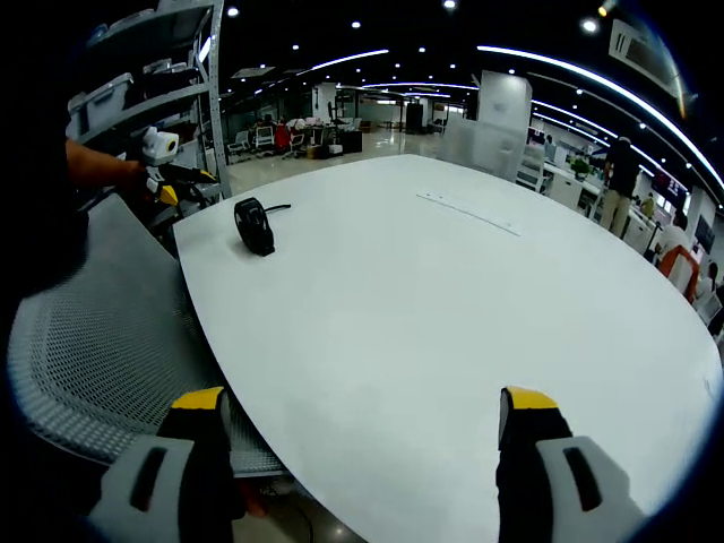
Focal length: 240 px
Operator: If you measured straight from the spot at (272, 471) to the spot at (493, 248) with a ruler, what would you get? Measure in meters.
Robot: Approx. 0.49 m.
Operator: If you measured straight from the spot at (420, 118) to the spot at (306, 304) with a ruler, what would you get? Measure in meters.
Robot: Approx. 6.79 m.
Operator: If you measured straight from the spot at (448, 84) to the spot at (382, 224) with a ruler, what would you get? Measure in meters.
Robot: Approx. 7.15 m.
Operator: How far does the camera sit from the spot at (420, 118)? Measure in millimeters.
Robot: Approx. 5277 mm.
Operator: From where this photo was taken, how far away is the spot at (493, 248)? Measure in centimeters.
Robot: Approx. 42 cm.
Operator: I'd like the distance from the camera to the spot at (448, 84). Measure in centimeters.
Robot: Approx. 471 cm.
